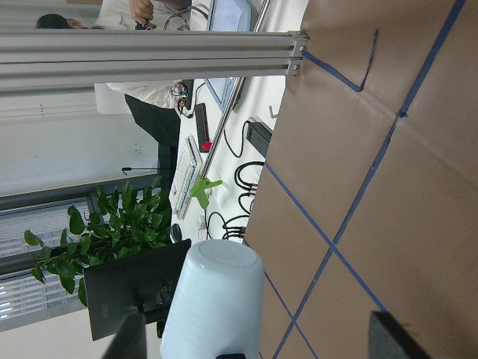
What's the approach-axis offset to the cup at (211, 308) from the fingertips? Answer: 9.4 cm.
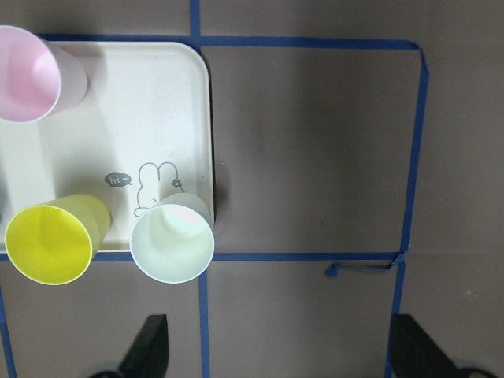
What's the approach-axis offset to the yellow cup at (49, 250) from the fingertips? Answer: 20.0 cm.
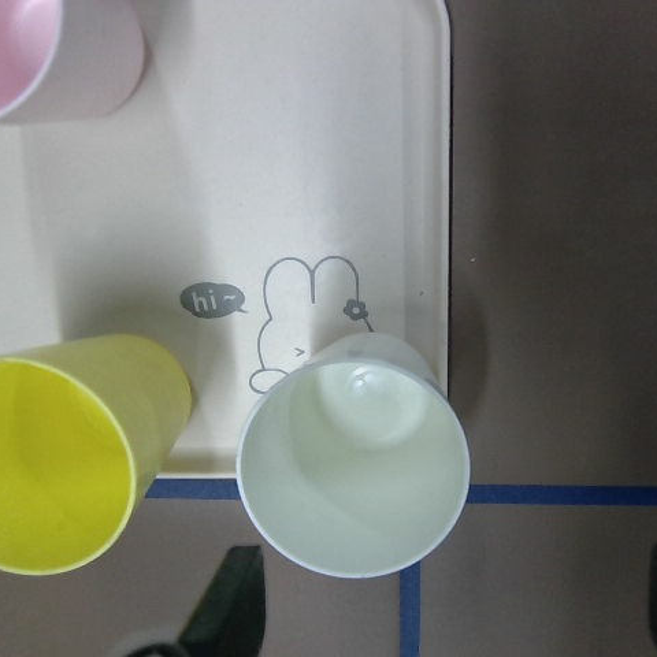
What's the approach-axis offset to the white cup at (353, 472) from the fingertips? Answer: 10.5 cm.
